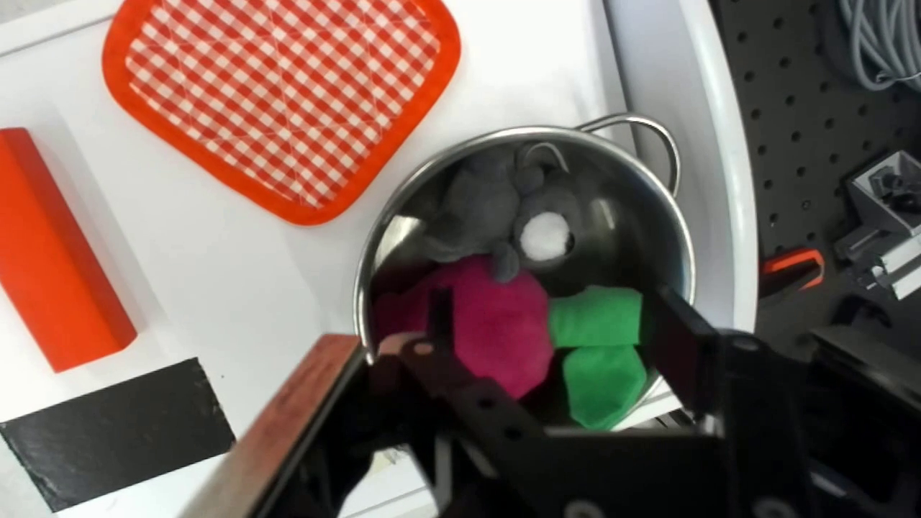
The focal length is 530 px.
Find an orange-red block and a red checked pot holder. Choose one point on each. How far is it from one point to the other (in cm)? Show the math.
Orange-red block: pixel (57, 251), depth ≈ 20.2 cm
Red checked pot holder: pixel (288, 93), depth ≈ 21.1 cm
Difference across the image ≈ 10.6 cm
Depth difference = 21.1 - 20.2 = 0.9 cm
Straight-line distance = √(difference across the image² + depth difference²) = √(10.6² + 0.9²) = 10.6 cm
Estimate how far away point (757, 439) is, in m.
0.084
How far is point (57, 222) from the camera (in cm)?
20.3
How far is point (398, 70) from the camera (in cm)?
21.5
